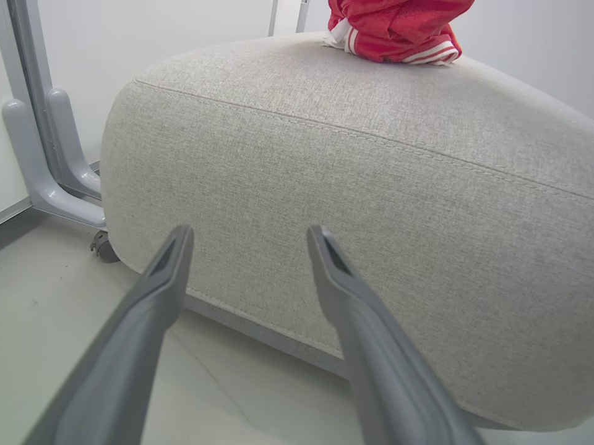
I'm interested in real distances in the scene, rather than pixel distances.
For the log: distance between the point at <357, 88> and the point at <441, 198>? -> ~11.5 cm
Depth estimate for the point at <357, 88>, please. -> Its depth is about 26.1 cm.
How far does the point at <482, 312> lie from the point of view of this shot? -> It's about 24.7 cm away.
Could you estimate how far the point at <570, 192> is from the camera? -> Looks like 22.0 cm.
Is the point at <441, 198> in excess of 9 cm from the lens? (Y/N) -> Y.
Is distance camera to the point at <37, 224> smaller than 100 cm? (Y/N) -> Y.
